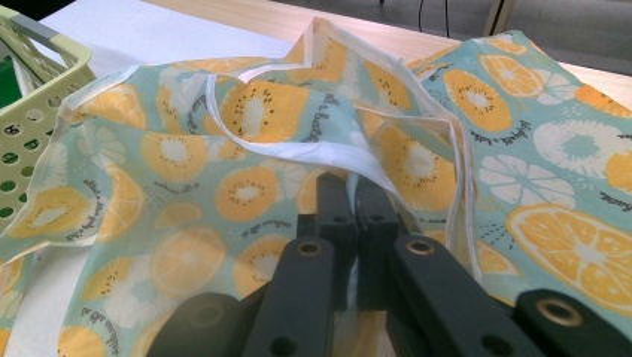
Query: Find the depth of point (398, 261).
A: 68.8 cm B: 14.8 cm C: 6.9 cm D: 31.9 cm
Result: C
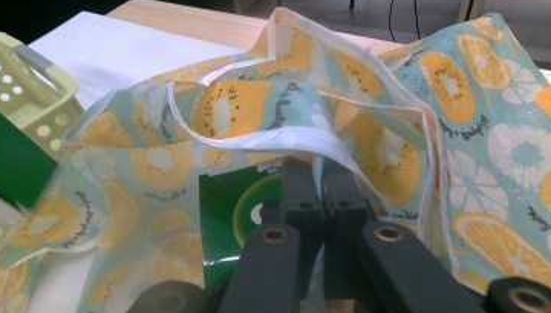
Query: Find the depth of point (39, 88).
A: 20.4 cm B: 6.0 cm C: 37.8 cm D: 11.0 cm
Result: C
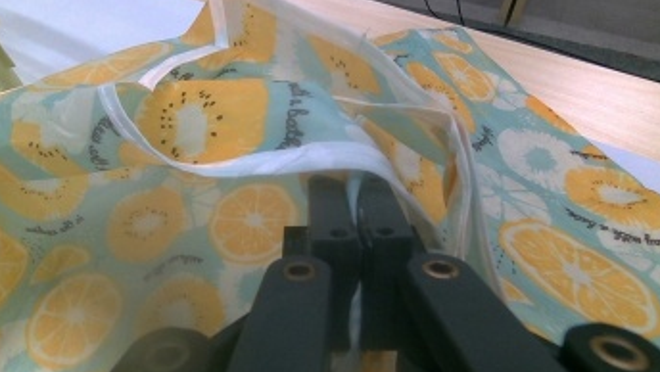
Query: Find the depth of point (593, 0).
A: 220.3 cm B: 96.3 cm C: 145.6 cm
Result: C
